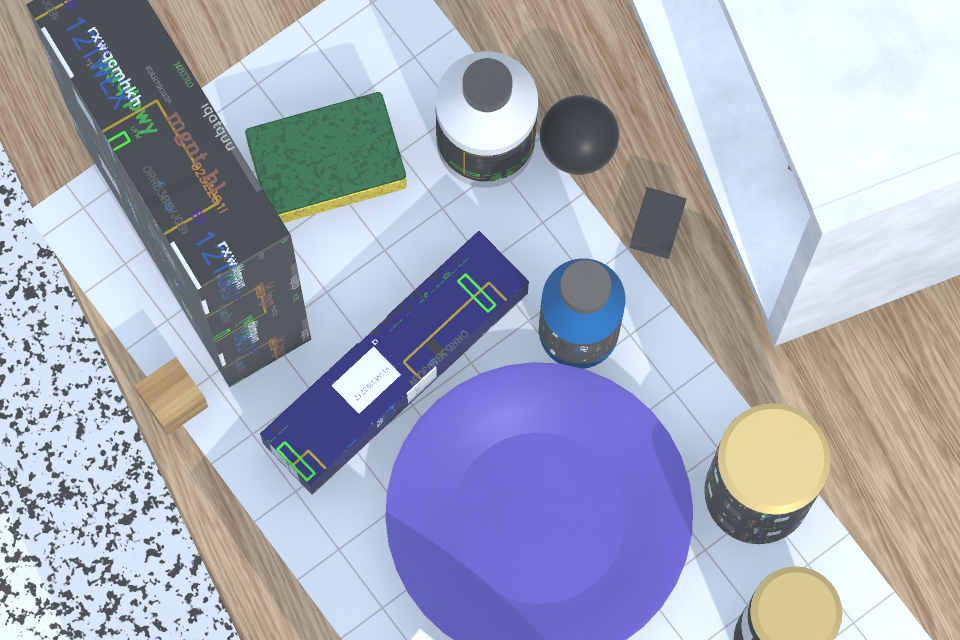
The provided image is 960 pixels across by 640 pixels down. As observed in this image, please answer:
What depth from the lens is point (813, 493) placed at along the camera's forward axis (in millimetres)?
2026

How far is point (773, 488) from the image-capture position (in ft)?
6.64

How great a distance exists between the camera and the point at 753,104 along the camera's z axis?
2188 millimetres

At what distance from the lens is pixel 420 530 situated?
2.13m

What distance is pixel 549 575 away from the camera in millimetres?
2132

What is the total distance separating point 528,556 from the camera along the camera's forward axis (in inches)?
84.02

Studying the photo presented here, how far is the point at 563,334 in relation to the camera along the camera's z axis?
208.1 centimetres

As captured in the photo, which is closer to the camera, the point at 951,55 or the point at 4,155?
the point at 951,55

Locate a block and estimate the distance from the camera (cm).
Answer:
(657, 223), 216.3 cm

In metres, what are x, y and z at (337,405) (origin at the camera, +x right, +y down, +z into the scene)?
(-0.087, 0.052, 2.121)

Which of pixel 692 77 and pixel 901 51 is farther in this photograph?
pixel 692 77

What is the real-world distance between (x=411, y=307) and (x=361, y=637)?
205 mm

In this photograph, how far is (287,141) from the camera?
2.16 meters

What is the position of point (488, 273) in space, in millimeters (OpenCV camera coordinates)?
(5, -29, 2140)

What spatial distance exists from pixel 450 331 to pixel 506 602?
170mm

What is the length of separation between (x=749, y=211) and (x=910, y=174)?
0.29 metres

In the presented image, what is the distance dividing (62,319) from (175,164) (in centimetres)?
93.4

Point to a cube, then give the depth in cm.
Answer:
(171, 396), 212.7 cm

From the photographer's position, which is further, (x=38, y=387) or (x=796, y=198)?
(x=38, y=387)
